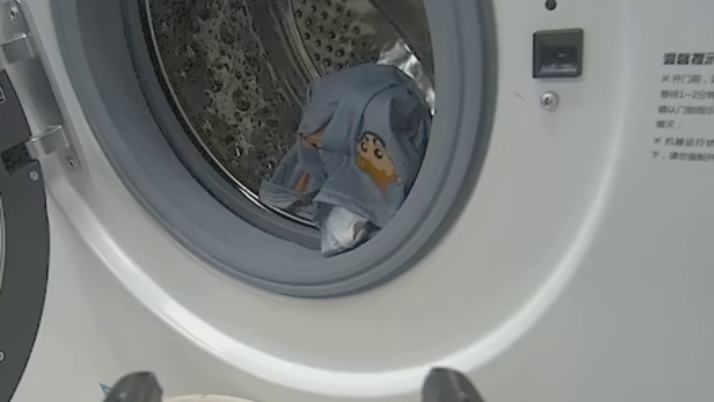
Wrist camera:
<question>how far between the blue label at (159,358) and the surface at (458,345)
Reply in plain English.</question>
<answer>This photo doesn't show any blue label.</answer>
<question>How do the drum at (239,67) and the surface at (152,31) compare, which is closer to the camera? Reply in plain English.</question>
<answer>The surface at (152,31), by the look of it.</answer>
<question>How far off is the surface at (237,41) from the surface at (157,38)? Reply in plain English.</question>
<answer>20.6 centimeters or so.</answer>
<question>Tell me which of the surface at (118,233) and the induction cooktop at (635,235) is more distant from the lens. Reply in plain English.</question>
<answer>I can't tell, because I don't see any induction cooktop.</answer>
<question>whats closer to the camera the surface at (702,159) or the surface at (53,287)
Reply in plain English.</question>
<answer>The surface at (702,159) is closer.</answer>
